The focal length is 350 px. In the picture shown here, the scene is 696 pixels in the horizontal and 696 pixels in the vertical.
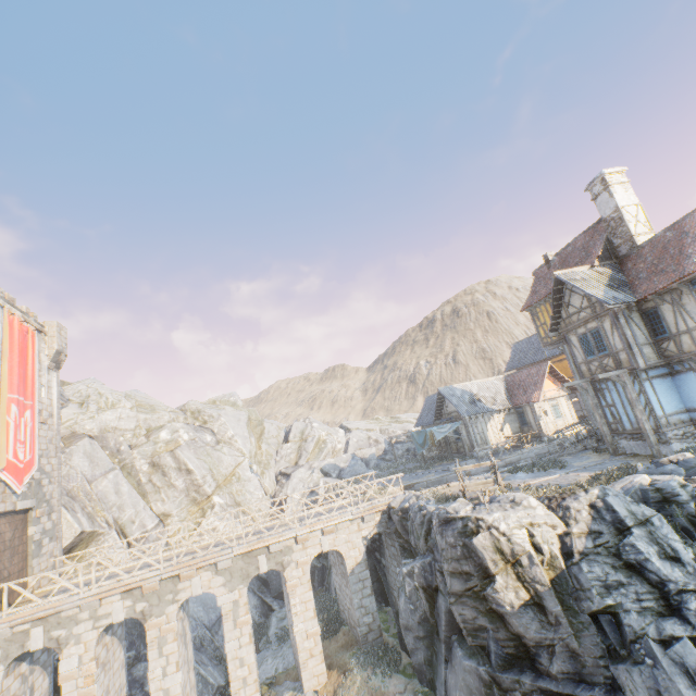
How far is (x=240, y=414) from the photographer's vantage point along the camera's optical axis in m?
41.2

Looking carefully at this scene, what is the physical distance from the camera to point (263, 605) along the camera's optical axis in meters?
26.0

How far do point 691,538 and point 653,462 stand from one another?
314cm

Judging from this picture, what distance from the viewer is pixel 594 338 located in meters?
18.2

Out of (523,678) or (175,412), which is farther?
(175,412)

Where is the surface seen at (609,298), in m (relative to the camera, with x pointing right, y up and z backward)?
(12.46, 2.36, -16.58)

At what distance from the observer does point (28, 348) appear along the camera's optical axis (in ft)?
62.4

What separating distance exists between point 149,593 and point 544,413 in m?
29.1

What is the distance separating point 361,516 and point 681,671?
12.7 meters

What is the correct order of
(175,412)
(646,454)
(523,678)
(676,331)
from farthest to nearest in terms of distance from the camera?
1. (175,412)
2. (646,454)
3. (676,331)
4. (523,678)

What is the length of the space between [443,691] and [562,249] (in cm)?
2513

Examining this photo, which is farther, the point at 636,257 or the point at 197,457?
the point at 197,457

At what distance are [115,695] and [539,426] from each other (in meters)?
31.1

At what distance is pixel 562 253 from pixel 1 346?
108 feet

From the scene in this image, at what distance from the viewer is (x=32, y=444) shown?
59.3 feet

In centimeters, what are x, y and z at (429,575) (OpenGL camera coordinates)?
(338, -950, -1451)

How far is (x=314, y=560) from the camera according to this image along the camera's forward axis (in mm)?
28188

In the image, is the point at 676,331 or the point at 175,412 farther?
the point at 175,412

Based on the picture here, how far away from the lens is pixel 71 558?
21.1 metres

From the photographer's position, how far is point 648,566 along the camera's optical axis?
9.64 m

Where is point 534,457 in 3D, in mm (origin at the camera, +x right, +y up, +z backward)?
(13733, -8048, -25625)

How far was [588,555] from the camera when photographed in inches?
408

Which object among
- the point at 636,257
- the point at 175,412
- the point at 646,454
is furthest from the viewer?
the point at 175,412
